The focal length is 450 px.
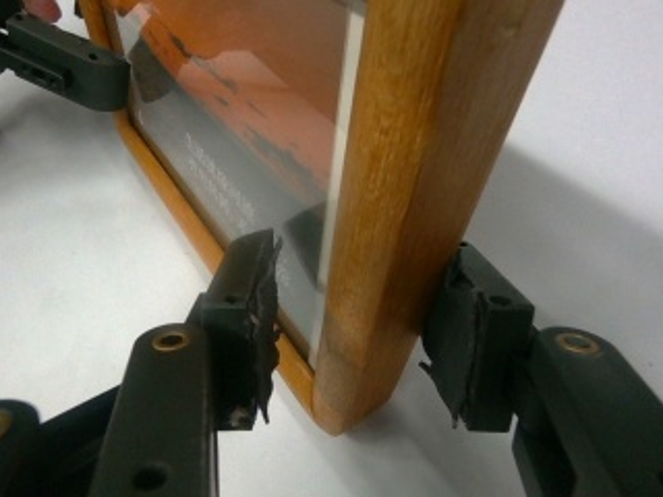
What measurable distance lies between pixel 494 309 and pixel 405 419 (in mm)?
68

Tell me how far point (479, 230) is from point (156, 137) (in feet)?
0.420

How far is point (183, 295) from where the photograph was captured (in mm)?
166

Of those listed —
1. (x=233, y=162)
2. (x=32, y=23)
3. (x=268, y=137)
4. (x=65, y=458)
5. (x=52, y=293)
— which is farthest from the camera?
(x=52, y=293)

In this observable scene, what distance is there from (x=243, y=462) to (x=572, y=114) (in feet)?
0.530

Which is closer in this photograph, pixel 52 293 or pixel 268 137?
pixel 268 137

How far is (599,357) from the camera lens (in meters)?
0.068

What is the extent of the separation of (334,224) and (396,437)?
76mm

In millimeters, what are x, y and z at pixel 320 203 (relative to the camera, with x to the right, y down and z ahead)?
(-2, -8, 81)

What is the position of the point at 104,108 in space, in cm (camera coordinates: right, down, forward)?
(-8.8, -5.4, 16.8)

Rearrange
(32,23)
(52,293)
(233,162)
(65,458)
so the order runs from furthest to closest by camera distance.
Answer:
(52,293) > (32,23) > (233,162) > (65,458)

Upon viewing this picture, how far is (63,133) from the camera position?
9.33 inches

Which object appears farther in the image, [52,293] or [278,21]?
[52,293]

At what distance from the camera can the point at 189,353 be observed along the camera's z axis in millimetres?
65

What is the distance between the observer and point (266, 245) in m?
0.091

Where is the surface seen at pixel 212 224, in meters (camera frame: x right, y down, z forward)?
(-0.042, -0.008, 0.157)

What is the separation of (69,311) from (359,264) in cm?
15.3

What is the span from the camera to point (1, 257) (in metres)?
0.200

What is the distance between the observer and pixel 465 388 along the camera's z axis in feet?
0.258

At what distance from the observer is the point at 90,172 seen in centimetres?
21.4

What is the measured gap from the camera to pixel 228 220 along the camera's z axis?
5.33 inches

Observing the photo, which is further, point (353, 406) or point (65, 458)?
point (353, 406)

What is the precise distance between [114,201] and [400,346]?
0.161 metres
